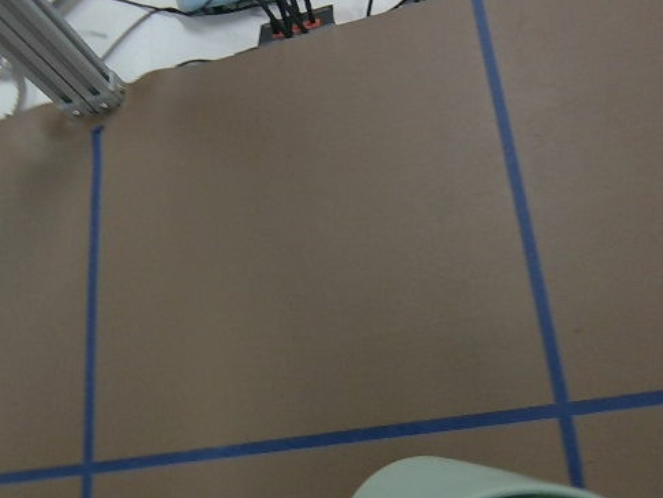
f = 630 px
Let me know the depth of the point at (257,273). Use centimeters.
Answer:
55.9 centimeters
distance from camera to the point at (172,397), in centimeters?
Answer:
53.5 centimeters
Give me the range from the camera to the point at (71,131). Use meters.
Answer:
0.660 meters
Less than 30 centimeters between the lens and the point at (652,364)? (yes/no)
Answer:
no
